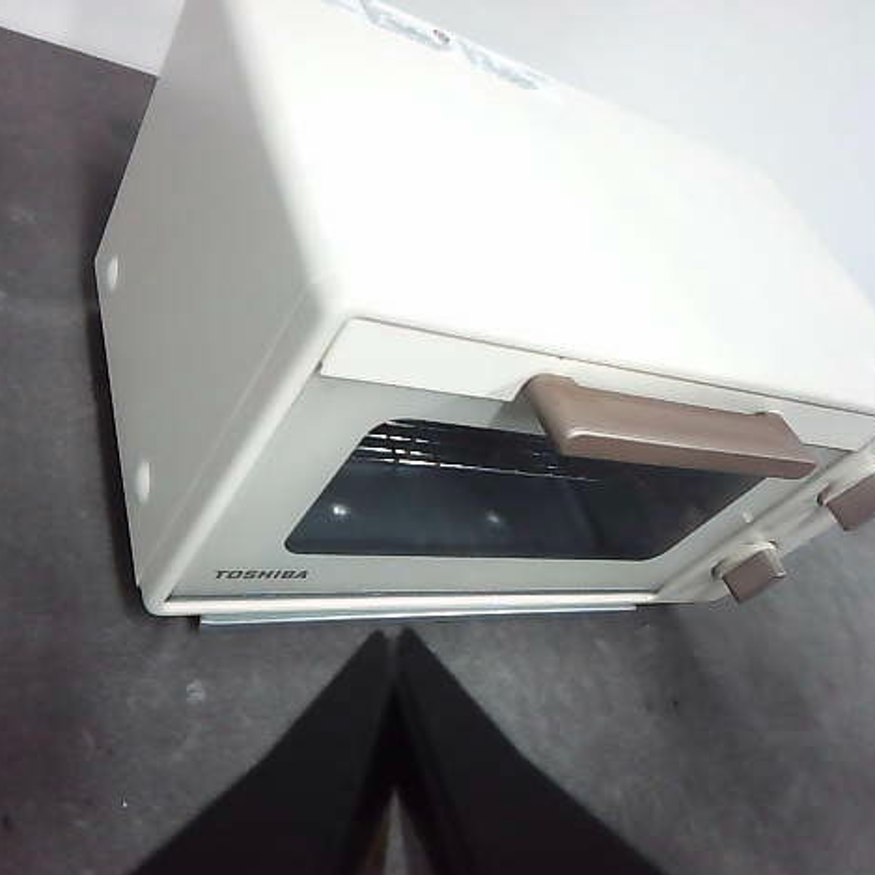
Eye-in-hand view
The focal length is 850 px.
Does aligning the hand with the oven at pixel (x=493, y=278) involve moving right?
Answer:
Yes.
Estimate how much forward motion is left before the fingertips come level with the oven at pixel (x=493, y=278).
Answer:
Approximately 169 millimetres.
